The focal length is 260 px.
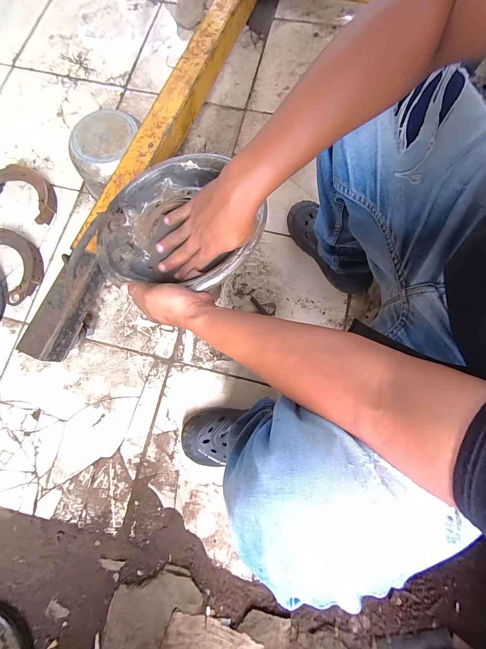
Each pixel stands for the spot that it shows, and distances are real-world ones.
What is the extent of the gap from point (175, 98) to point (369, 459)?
806mm

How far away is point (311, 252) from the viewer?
68.7 centimetres

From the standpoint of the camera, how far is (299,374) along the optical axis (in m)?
0.23

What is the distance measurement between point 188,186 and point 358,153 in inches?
10.30

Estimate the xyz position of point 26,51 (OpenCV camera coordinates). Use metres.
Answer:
(-0.715, -0.902, 0.805)

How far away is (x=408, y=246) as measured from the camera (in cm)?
35.2

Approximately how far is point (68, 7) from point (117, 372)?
4.070 ft

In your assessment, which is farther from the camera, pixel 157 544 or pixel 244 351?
pixel 157 544

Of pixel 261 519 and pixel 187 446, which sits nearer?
pixel 261 519

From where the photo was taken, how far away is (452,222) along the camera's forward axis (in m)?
0.32

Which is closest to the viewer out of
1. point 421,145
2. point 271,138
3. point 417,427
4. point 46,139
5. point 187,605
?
point 417,427

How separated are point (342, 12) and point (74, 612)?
1827 mm

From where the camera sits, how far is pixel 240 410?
2.074 feet

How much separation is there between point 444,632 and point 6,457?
0.97 metres

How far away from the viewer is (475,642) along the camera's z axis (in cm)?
52.7

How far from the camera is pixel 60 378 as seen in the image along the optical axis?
0.64 metres

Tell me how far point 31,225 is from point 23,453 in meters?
0.58

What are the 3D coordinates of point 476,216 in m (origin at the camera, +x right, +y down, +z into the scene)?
(0.280, -0.132, 0.323)

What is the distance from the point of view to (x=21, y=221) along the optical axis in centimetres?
70.3

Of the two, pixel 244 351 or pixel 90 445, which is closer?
pixel 244 351

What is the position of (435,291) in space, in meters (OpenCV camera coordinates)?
(0.235, -0.042, 0.331)

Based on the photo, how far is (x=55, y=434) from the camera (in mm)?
617

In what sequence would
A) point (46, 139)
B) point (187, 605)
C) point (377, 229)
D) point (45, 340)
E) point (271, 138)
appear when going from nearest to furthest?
point (271, 138)
point (377, 229)
point (45, 340)
point (187, 605)
point (46, 139)
